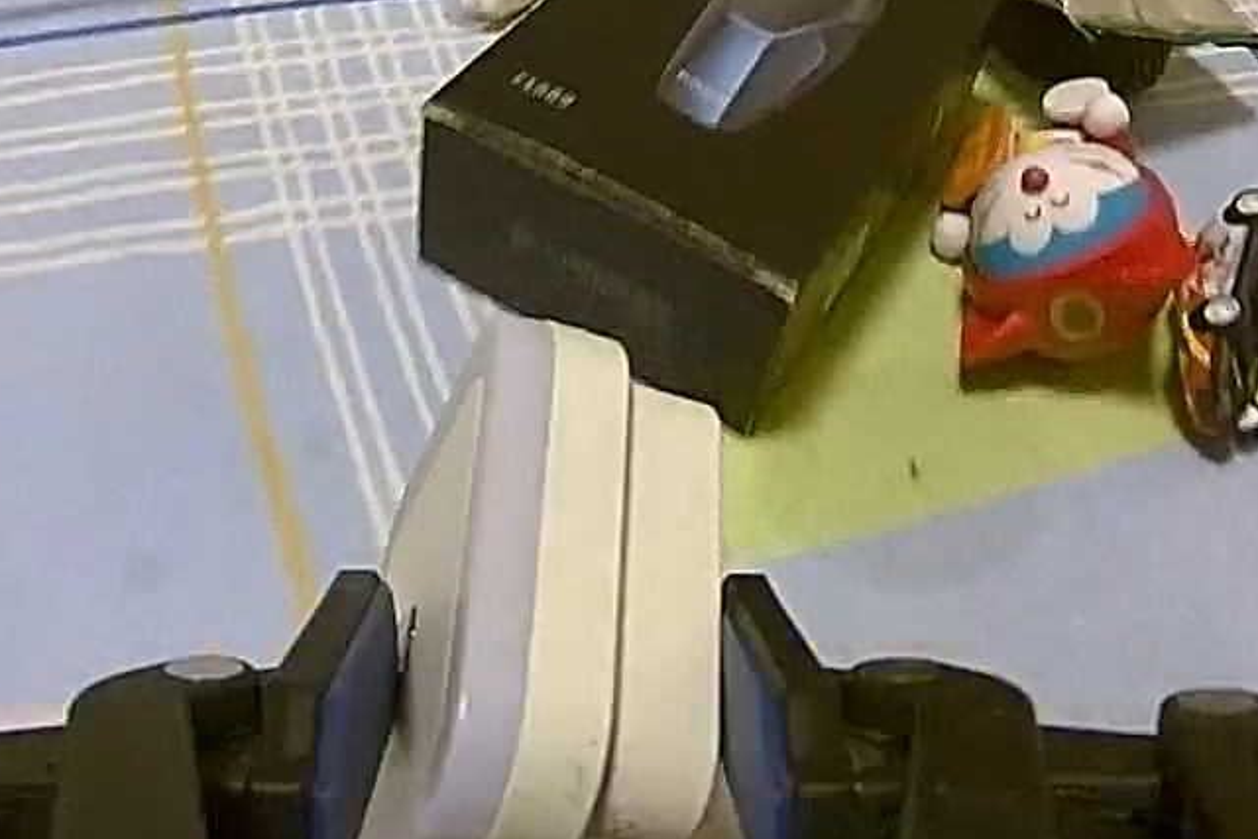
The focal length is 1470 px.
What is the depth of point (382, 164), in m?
0.32
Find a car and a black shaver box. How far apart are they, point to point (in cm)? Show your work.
Car: pixel (1225, 313), depth ≈ 27.6 cm
Black shaver box: pixel (679, 154), depth ≈ 26.5 cm
Offset in the image plane ≈ 11.7 cm
Depth offset = 27.6 - 26.5 = 1.1 cm
Total distance = √(offset in the image plane² + depth offset²) = √(11.7² + 1.1²) = 11.8 cm
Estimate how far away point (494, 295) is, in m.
0.29
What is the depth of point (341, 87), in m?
0.33
